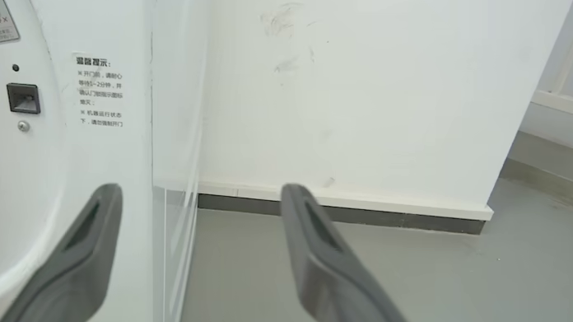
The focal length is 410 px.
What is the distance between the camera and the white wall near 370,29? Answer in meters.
0.865 meters
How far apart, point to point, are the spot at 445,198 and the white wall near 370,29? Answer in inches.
17.5 inches
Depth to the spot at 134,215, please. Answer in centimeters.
29.9 centimeters
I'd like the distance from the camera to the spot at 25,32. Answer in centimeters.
24.8 centimeters
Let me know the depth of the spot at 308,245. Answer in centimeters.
9.6 centimeters
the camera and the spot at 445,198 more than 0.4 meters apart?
yes
